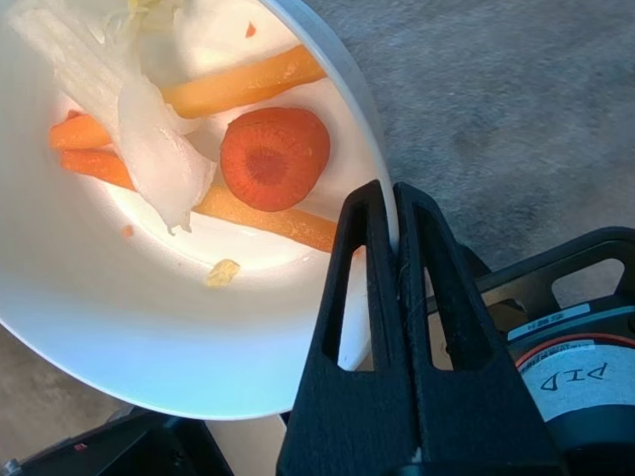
Q1. Camera distance of the spot at pixel (603, 188) in centimeters? Digits only.
A1. 74.5

Q2. How far would I have to move to get from the spot at pixel (574, 18) to the spot at pixel (347, 2) in a straight line in centimeters? Digits only.
A2. 30.0

Q3. What depth does the camera see the spot at pixel (435, 138) at in centimeters? Digits only.
A3. 77.9

Q4. the depth at the spot at pixel (421, 116) in centimeters? Digits only.
A4. 77.3

